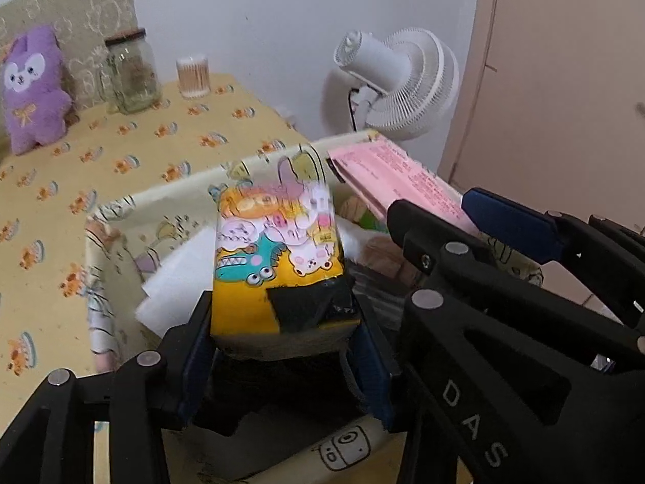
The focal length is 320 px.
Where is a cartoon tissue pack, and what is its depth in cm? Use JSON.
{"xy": [282, 295], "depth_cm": 10.5}
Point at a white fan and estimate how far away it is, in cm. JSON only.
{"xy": [407, 76], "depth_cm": 60.8}
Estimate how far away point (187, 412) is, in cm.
6.8
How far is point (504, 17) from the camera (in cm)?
67.4
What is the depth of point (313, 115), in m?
0.83
